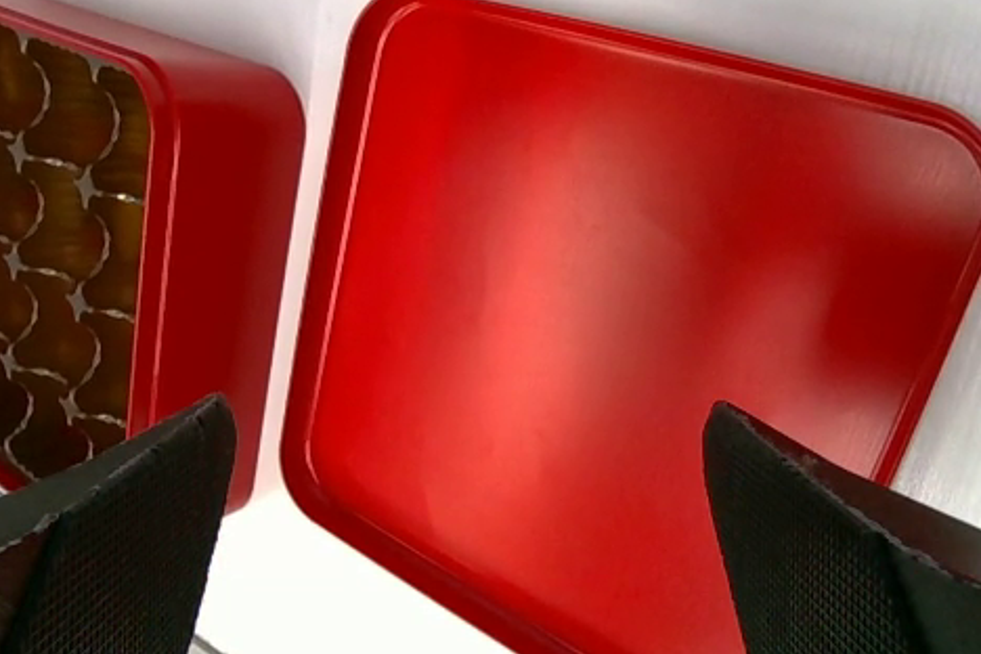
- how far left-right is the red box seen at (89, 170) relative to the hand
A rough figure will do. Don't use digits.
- thirteen centimetres to the left
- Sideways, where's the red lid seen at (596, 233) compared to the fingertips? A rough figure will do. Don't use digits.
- three centimetres to the right
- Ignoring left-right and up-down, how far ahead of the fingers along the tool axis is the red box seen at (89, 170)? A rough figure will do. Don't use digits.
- fourteen centimetres
